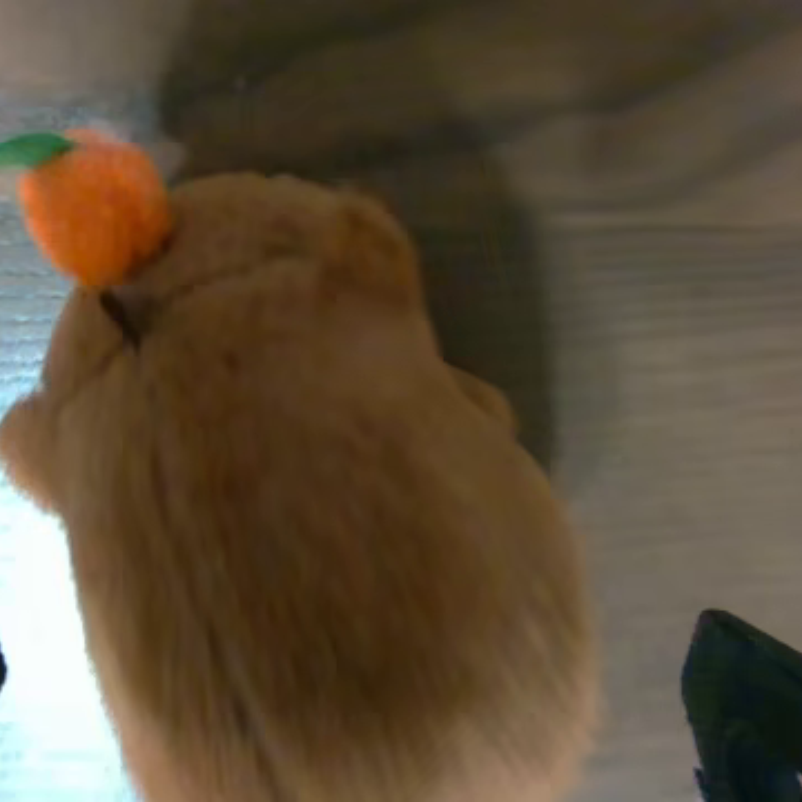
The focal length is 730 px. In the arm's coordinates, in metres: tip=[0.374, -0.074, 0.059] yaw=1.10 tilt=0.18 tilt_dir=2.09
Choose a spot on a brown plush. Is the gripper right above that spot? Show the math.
Brown plush: at (288, 480)
Going straight down, the gripper lands at: (328, 663)
Error right in the image ≈ -0.004 m
Error up in the image ≈ 0.024 m
Image right, in the arm's axes = (cos(yaw), sin(yaw)) = (cos(1.10), sin(1.10)) = (0.454, 0.891)
Image up, in the arm's axes = (-sin(yaw), cos(yaw)) = (-0.891, 0.454)
Move = error right · image right + error up · image up = -0.004 · (0.454, 0.891) + 0.024 · (-0.891, 0.454) = (-0.023, 0.007) m
Goal = tip + move = (0.374, -0.074) + (-0.023, 0.007) = (0.351, -0.067) m
Length of the move = √((-0.023)² + 0.007²) = 0.024 m
Lined up (within 0.02 m)? 0.024 ≥ 0.02, so no
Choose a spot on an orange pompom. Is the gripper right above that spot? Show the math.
Orange pompom: at (92, 181)
Going straight down, the gripper lands at: (328, 663)
Error right in the image ≈ -0.030 m
Error up in the image ≈ 0.061 m
Image right, in the arm's axes = (cos(yaw), sin(yaw)) = (cos(1.10), sin(1.10)) = (0.454, 0.891)
Image up, in the arm's axes = (-sin(yaw), cos(yaw)) = (-0.891, 0.454)
Move = error right · image right + error up · image up = -0.030 · (0.454, 0.891) + 0.061 · (-0.891, 0.454) = (-0.068, 0.001) m
Goal = tip + move = (0.374, -0.074) + (-0.068, 0.001) = (0.306, -0.073) m
Length of the move = √((-0.068)² + 0.001²) = 0.068 m
Lined up (within 0.02 m)? 0.068 ≥ 0.02, so no
